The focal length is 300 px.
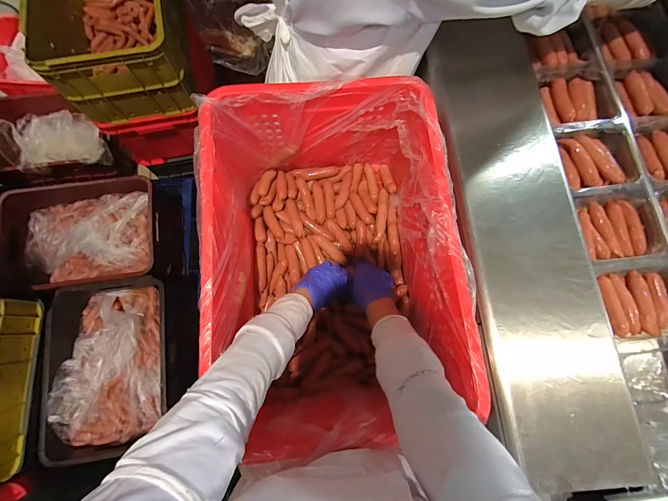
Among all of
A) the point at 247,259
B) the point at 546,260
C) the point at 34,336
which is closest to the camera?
the point at 546,260

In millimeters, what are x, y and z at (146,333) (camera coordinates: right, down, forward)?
(-648, 286, 1038)

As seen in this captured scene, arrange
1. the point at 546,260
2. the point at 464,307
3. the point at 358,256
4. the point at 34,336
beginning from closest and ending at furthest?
the point at 464,307, the point at 546,260, the point at 358,256, the point at 34,336

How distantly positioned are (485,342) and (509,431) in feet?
0.369

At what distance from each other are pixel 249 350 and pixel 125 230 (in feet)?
3.290

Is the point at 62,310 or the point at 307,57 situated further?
the point at 62,310

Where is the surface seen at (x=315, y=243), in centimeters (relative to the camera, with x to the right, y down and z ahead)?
(-3.9, -1.5, 63.9)

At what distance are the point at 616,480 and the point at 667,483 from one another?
17.0cm

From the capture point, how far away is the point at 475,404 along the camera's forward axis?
37.3 centimetres

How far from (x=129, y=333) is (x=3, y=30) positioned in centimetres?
165.0

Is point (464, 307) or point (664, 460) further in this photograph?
point (664, 460)

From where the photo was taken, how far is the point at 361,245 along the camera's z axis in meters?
0.640

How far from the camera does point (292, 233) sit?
629mm

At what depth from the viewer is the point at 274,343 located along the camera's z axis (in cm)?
36.3

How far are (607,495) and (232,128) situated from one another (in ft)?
2.404

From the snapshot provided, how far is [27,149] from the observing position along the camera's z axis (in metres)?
1.380

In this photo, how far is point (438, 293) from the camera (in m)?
0.450

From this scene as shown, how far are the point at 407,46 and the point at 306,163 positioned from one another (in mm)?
294

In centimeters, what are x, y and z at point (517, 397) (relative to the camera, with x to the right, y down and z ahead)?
(24.5, 19.6, 40.0)

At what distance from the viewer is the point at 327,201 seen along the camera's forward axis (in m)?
0.659

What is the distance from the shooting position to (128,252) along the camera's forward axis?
1067mm

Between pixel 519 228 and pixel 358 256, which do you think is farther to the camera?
pixel 358 256

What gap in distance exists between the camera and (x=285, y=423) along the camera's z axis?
0.385 meters
